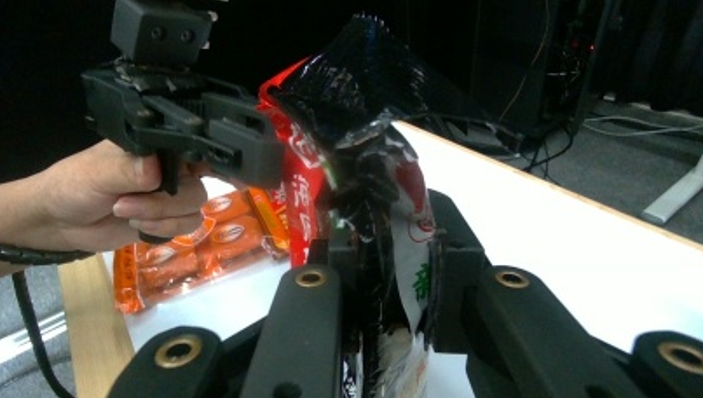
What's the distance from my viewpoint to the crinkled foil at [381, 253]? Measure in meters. 0.077 m
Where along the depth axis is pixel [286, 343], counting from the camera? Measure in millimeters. 56 mm
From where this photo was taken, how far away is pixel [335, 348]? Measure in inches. 2.1 in
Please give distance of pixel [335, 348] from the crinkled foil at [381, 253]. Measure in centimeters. 2.6 cm
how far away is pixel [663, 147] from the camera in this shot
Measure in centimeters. 164.8 cm
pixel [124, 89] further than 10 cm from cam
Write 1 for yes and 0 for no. 1
